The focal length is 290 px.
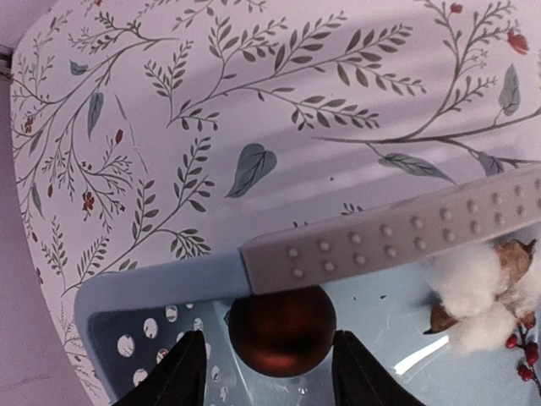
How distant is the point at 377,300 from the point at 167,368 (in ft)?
0.346

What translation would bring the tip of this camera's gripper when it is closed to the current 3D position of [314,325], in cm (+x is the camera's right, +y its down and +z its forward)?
(1.9, -0.1, 1.5)

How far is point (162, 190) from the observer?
0.156 meters

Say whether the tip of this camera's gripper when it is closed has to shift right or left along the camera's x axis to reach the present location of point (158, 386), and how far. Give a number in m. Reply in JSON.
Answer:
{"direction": "left", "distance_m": 0.028}

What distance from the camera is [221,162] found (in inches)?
5.80

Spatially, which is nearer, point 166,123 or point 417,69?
point 417,69

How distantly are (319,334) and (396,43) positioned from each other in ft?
0.467

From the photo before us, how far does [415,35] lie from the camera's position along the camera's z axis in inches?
4.70

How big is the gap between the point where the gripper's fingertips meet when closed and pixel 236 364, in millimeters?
73

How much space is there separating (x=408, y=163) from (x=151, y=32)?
16.9cm

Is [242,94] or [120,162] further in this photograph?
[120,162]

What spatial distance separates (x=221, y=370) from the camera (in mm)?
132

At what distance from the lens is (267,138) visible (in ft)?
0.462

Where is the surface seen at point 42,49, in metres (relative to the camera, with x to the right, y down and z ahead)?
(-0.201, -0.134, 0.179)

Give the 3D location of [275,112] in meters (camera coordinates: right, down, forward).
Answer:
(0.004, -0.043, 0.139)

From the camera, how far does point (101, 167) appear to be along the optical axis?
166 millimetres

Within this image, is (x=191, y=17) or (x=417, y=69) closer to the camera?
(x=417, y=69)

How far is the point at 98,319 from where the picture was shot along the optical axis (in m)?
0.076

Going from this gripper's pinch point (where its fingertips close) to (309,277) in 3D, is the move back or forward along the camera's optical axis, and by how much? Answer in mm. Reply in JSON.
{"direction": "back", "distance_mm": 33}

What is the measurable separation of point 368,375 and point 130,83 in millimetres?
189

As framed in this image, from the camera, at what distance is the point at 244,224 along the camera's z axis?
0.147m

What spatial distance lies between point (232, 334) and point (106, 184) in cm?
12.2

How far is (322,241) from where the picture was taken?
0.060 metres

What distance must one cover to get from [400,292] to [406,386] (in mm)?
64

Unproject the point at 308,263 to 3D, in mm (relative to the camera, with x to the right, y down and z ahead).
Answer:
(9, 14, 61)
